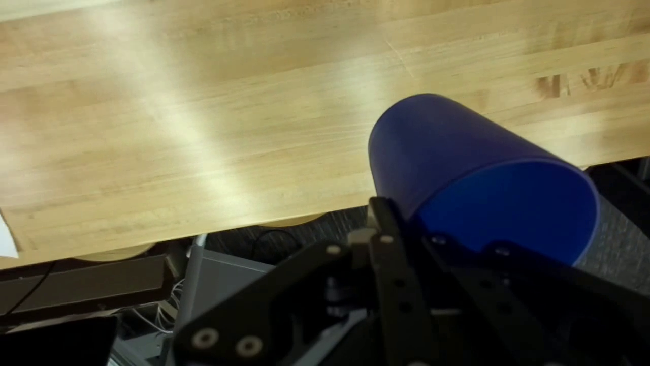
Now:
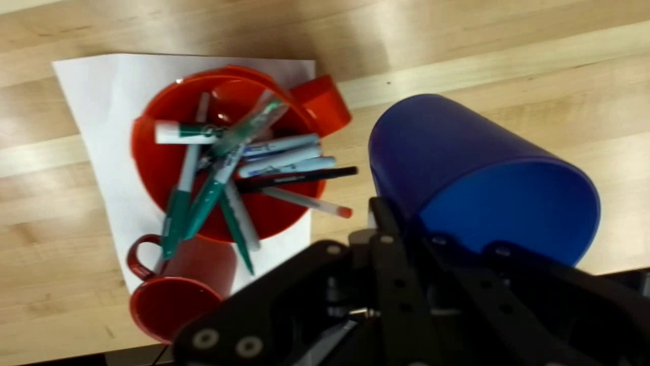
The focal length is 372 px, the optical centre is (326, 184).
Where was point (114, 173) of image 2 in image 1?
out of view
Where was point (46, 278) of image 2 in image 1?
out of view
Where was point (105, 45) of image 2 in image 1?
out of view
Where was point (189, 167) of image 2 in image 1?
out of view
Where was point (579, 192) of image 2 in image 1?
on the gripper
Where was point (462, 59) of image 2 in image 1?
out of view
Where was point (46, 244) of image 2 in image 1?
out of view
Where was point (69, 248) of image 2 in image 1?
out of view
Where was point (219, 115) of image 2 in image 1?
out of view
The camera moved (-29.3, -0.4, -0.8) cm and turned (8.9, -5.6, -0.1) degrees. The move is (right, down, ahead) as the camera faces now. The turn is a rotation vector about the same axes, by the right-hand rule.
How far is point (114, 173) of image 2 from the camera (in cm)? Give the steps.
Same point in image 1: out of view, so can't triangulate
Depth by eye ≈ 35.8 cm
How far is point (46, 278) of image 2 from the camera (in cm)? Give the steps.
Same point in image 1: out of view, so can't triangulate
Depth by eye ≈ 41.8 cm
